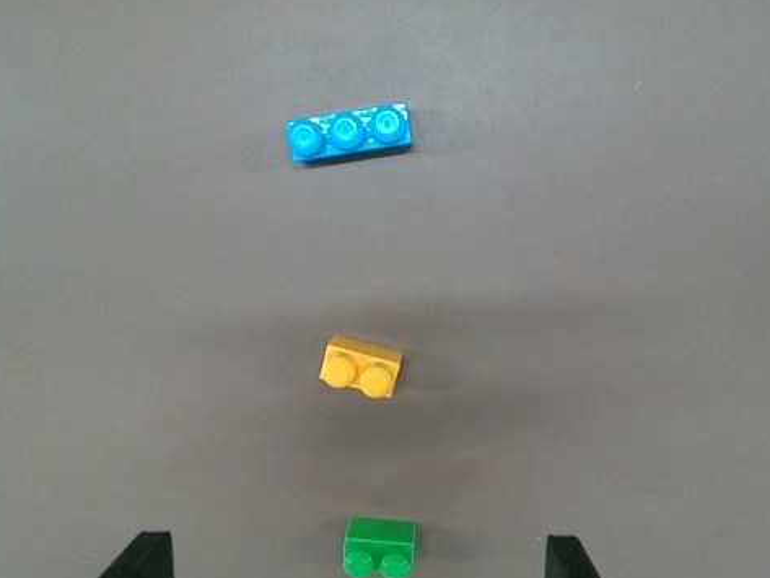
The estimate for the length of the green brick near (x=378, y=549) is 6.5 centimetres.
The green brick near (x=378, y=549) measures 4.5 centimetres across.
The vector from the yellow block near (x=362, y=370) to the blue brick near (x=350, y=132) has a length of 18.8 centimetres.
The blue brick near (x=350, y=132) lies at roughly 47.3 centimetres from the camera.
